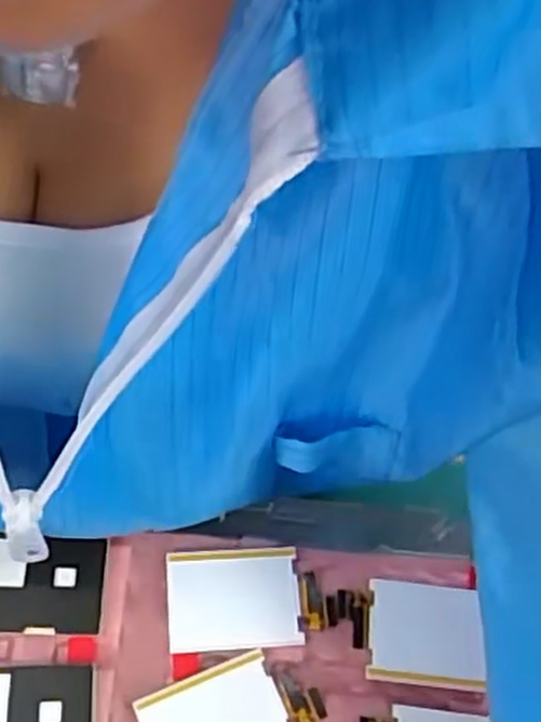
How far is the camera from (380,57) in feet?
0.498

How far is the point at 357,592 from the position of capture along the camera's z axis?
30.2 cm

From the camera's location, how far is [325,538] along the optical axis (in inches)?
13.19

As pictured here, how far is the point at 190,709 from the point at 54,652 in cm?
5.1

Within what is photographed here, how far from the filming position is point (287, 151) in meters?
0.158

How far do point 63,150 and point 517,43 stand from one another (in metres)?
0.144

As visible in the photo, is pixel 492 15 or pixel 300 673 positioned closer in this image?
pixel 492 15

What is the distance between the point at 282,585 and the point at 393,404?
0.081 metres

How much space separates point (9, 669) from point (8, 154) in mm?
166

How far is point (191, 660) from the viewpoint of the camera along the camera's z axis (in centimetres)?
28.8

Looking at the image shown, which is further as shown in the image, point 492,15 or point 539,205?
point 539,205

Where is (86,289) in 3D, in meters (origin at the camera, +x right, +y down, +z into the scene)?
(-0.053, -0.021, 0.248)

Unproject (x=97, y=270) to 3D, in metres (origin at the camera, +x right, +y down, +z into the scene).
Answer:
(-0.050, -0.026, 0.246)

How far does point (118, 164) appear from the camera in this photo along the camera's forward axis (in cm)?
24.4

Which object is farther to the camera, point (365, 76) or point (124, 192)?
point (124, 192)

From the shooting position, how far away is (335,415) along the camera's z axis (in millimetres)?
280

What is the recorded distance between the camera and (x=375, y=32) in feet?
0.499

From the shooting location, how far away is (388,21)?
5.95 inches

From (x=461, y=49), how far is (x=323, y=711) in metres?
0.217

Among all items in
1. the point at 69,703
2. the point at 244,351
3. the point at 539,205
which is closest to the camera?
the point at 539,205

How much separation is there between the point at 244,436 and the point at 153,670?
3.76 inches

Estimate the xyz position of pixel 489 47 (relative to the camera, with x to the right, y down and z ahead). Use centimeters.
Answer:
(3.7, -5.3, 14.9)

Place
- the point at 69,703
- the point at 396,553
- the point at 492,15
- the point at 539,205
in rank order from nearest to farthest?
the point at 492,15
the point at 539,205
the point at 69,703
the point at 396,553
